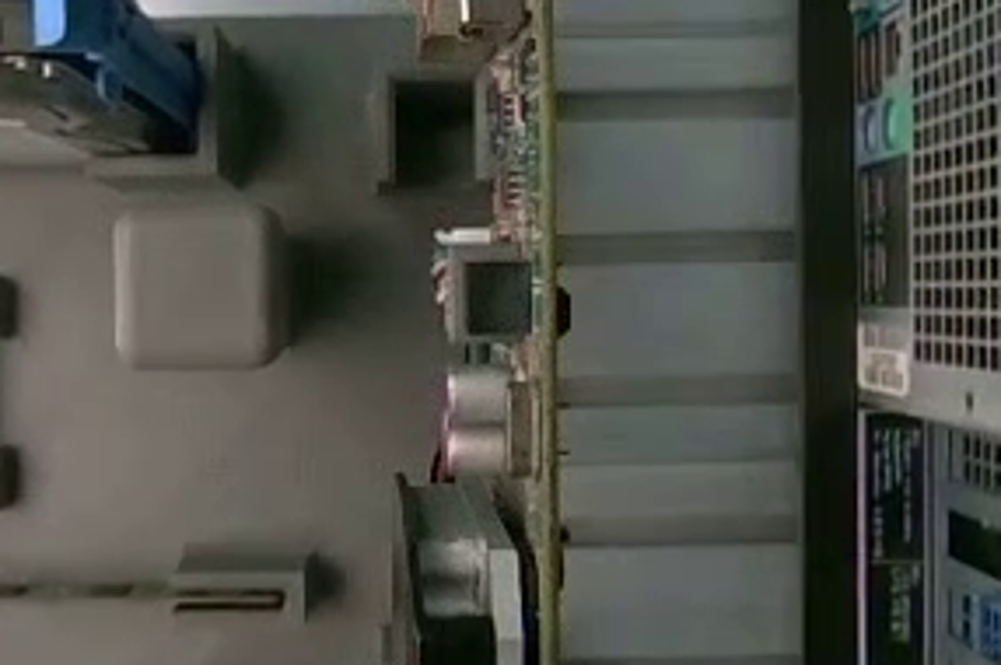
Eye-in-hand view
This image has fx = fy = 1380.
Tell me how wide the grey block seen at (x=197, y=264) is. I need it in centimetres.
about 2.9 cm
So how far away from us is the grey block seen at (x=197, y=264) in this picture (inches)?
about 9.5 in
